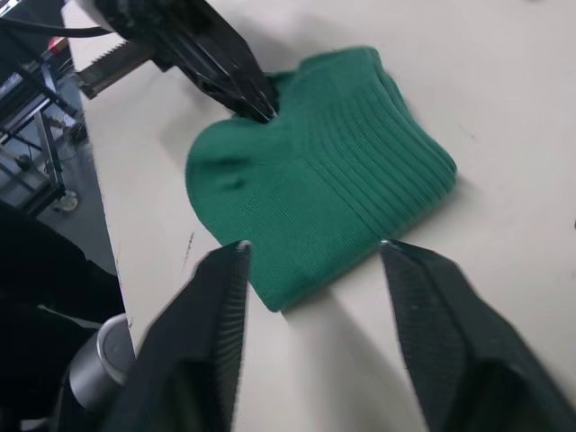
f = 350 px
Query: I'm about to grab the green socks. How wide is it?
A: 9.7 centimetres
B: 16.0 centimetres
C: 5.9 centimetres
Result: A: 9.7 centimetres
